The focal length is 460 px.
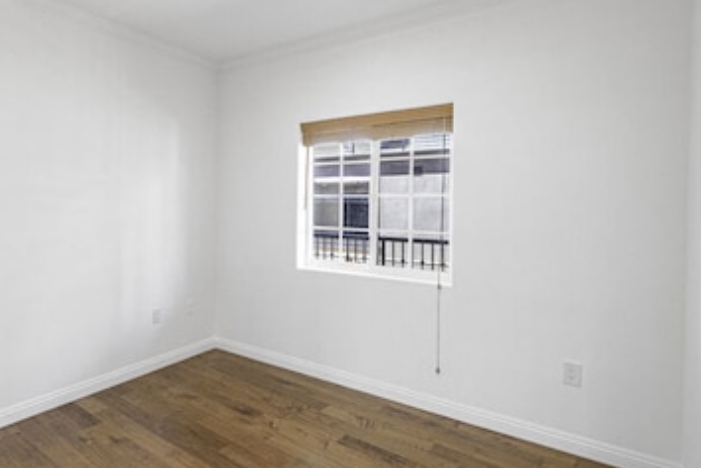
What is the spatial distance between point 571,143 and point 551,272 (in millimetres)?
703

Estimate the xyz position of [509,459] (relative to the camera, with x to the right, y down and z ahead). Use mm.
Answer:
(766, 1150, 2672)

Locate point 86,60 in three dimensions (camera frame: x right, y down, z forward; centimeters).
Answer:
(-178, -116, 272)

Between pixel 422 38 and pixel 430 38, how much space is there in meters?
0.05

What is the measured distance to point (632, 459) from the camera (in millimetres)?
2663

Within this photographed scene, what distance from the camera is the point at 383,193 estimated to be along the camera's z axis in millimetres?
3438

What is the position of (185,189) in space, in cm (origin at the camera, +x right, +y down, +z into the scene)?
(-142, -38, 364)

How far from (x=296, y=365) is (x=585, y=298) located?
6.55 ft

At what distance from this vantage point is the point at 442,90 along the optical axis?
302 cm

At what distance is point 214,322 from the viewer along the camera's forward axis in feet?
13.2

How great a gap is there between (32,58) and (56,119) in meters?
0.38

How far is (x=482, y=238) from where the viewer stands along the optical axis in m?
2.96

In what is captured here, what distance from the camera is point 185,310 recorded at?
3.71 m

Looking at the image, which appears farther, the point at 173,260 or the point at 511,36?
the point at 173,260

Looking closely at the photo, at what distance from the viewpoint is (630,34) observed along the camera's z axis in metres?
2.56

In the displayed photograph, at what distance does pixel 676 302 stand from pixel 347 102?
2.15 metres

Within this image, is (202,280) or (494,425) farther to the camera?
(202,280)

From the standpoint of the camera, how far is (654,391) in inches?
103

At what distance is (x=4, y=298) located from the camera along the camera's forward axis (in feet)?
7.80

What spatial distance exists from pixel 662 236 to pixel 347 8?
6.94 feet
